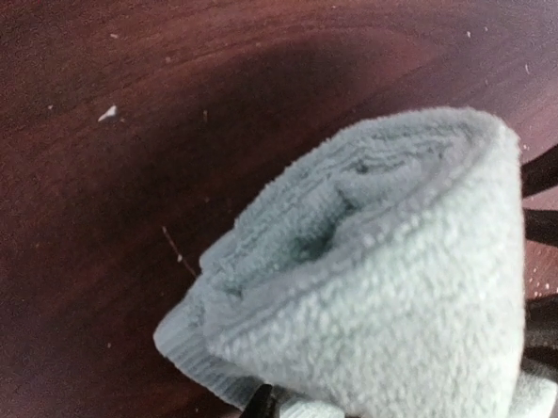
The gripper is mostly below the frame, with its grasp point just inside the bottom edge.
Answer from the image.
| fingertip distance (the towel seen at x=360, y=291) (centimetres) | 5.9 |
